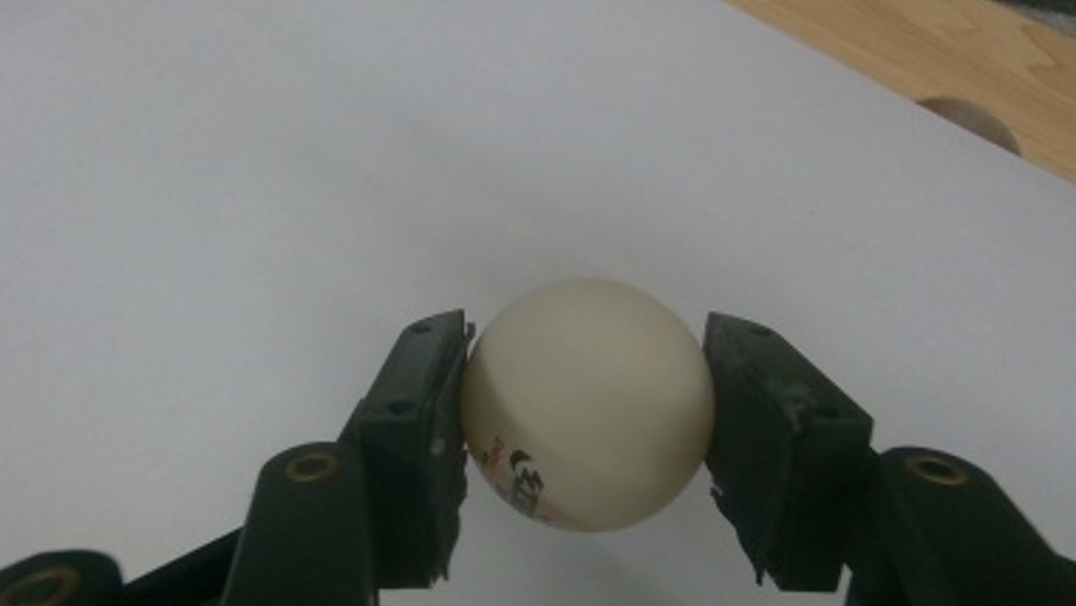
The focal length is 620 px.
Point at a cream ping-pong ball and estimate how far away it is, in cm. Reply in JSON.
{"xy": [579, 443], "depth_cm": 7.9}
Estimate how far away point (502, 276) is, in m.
0.195
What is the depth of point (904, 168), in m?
0.215
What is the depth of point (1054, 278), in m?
0.202
